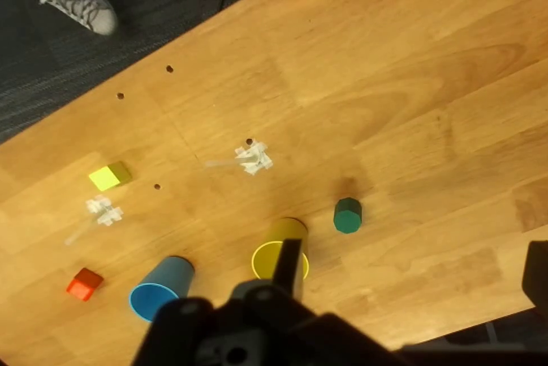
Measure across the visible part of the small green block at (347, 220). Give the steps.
Actual size: about 5.0 cm
Opposite edges: (347, 198), (347, 233)
Size in the image = 233 - 198 = 35 px
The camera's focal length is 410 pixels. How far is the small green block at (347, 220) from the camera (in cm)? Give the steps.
Depth = focal length * actual size / size in the image = 410 * 5.0 / 35 = 58.6 cm
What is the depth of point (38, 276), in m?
0.701
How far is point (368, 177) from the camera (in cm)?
58.0
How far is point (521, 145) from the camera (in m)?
0.547
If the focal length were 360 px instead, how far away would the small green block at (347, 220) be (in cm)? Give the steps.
Depth = focal length * actual size / size in the image = 360 * 5.0 / 35 = 51.4 cm
